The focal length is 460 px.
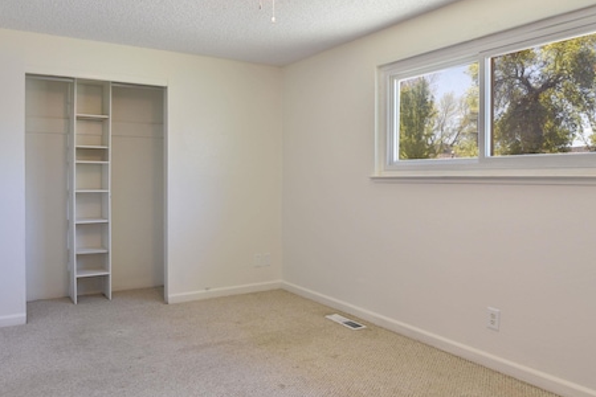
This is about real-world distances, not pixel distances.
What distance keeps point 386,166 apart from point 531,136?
1.16 metres

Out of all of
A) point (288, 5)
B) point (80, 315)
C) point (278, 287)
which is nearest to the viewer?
point (288, 5)

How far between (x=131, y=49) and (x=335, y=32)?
1.83 m

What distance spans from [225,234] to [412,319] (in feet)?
6.56

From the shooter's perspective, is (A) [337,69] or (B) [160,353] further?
(A) [337,69]

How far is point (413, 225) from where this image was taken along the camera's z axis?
3426mm

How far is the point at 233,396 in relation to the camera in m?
2.47

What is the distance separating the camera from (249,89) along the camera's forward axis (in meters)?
4.65

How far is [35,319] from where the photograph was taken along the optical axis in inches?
144

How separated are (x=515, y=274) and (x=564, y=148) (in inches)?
30.3

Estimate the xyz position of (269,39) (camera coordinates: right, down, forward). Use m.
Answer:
(-0.24, -1.35, 3.81)

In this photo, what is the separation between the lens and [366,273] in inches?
151

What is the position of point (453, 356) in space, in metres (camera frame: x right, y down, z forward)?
(1.01, 1.03, 3.10)

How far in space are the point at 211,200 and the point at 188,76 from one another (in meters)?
1.22

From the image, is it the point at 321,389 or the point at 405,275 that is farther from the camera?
the point at 405,275

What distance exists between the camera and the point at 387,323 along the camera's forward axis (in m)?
3.62

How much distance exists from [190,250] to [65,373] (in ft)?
5.95

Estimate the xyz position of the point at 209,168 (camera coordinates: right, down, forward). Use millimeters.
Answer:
(-872, -295, 4459)

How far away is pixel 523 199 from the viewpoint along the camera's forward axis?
2.74 m

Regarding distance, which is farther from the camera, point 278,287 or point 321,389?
point 278,287

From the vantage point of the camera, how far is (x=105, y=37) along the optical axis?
3.72 m

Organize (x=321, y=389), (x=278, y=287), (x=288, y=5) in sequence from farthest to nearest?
(x=278, y=287)
(x=288, y=5)
(x=321, y=389)

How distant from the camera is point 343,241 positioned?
406 cm
